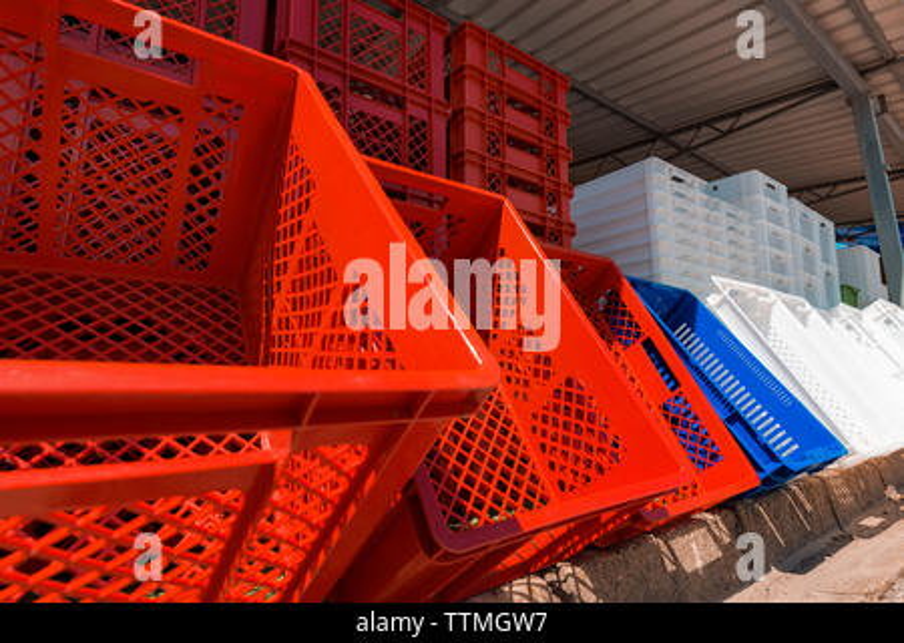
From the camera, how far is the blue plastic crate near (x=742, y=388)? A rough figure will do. approximately 99 centimetres
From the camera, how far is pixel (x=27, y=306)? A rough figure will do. approximately 63 centimetres
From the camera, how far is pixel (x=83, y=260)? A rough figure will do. approximately 68 centimetres
